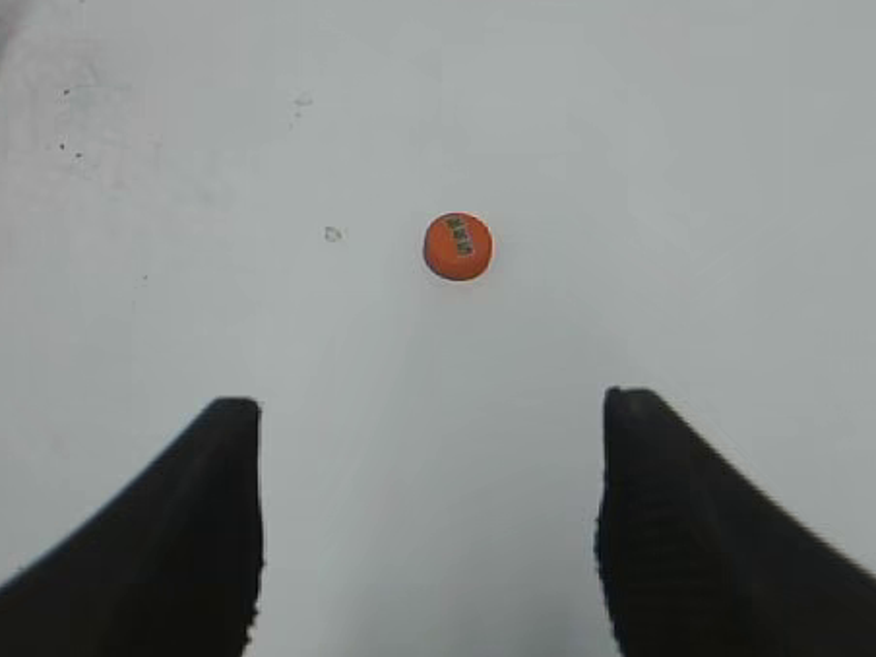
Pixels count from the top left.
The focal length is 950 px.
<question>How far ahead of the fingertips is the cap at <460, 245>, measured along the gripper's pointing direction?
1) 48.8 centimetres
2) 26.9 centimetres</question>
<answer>2</answer>
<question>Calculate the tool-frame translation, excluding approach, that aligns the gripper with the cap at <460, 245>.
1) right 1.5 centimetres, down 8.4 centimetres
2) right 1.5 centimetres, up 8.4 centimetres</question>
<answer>1</answer>
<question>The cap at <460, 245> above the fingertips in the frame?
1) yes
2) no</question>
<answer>1</answer>
